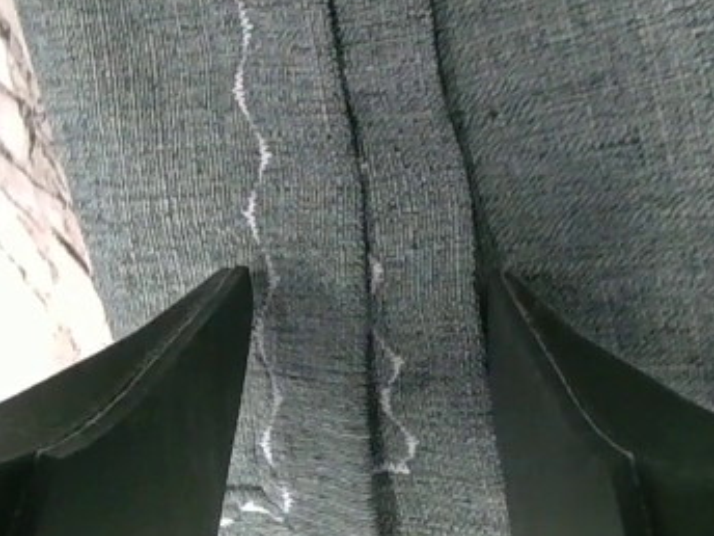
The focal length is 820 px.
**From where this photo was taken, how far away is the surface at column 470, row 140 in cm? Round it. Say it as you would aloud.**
Fourteen centimetres

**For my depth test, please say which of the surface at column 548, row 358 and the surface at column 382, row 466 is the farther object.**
The surface at column 382, row 466

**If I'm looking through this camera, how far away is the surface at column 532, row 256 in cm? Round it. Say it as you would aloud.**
Fourteen centimetres

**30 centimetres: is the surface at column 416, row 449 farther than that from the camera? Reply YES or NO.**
NO

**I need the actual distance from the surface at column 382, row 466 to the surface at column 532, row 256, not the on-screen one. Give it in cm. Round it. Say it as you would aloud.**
Five centimetres

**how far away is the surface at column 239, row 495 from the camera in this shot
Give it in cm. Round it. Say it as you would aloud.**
Seventeen centimetres

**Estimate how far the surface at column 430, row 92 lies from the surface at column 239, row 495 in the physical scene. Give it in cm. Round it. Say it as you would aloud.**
Nine centimetres

